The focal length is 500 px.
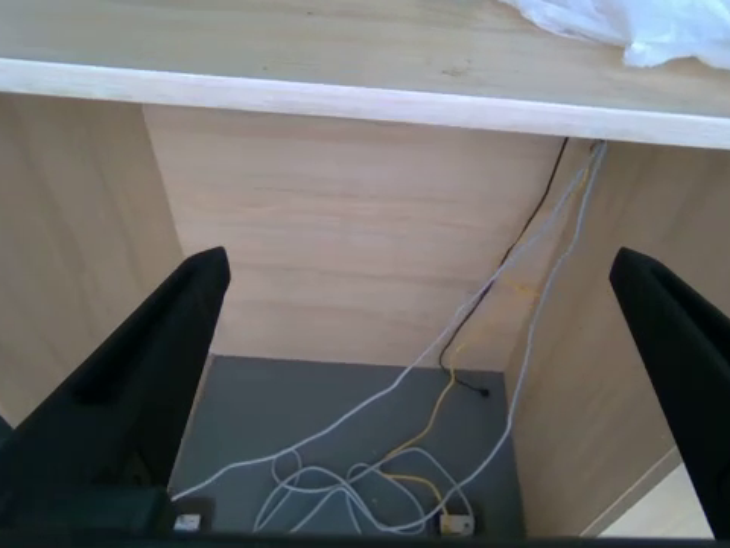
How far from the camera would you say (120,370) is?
9.1 cm

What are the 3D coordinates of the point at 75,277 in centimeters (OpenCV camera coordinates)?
(-39.1, 0.6, 68.7)

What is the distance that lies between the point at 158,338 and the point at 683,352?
0.340ft

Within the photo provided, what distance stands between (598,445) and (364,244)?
0.542 m

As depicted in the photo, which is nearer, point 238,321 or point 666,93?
point 666,93

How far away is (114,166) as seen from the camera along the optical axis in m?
0.755

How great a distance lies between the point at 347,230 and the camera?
38.31 inches

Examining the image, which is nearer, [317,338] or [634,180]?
[634,180]

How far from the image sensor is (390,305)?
1111 millimetres

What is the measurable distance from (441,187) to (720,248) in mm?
456

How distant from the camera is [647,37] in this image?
11.39 inches

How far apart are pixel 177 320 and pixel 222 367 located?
120.6cm

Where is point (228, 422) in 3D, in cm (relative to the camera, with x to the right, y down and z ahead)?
(-31.5, 34.3, 115.5)

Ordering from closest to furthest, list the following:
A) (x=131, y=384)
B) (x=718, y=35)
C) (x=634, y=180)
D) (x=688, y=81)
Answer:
(x=131, y=384)
(x=718, y=35)
(x=688, y=81)
(x=634, y=180)

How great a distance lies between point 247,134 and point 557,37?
60.2cm

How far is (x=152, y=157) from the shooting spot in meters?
0.868

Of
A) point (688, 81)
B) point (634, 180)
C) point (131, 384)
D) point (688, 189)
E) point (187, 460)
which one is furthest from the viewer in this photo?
point (187, 460)

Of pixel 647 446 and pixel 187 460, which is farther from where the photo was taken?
pixel 187 460

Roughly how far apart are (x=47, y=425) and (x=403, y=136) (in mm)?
796

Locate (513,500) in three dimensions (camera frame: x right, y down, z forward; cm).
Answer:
(32.1, 49.3, 106.5)

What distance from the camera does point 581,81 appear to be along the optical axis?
30.0 cm

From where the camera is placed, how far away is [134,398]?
8.5 cm

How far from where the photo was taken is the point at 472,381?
1.234 meters
